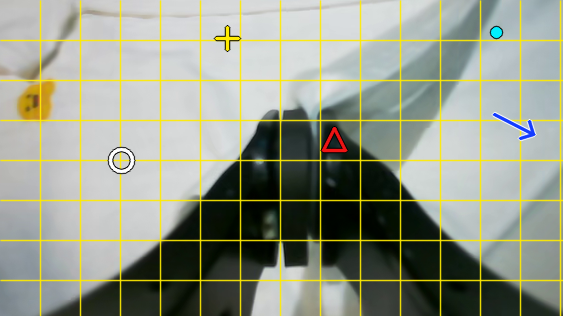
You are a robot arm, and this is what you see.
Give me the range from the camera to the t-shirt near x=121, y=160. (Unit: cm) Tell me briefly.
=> Depth: 25.2 cm.
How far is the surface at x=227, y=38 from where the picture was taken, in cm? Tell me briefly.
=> Somewhere near 25.0 cm.
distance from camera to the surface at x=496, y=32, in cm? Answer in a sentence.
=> The depth is 18.4 cm.
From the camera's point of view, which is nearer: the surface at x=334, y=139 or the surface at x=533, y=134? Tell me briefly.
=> The surface at x=334, y=139.
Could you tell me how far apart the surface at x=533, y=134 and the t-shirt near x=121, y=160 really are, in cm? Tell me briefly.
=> Roughly 24.5 cm.
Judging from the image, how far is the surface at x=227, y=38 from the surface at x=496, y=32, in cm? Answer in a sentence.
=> I get 16.4 cm.
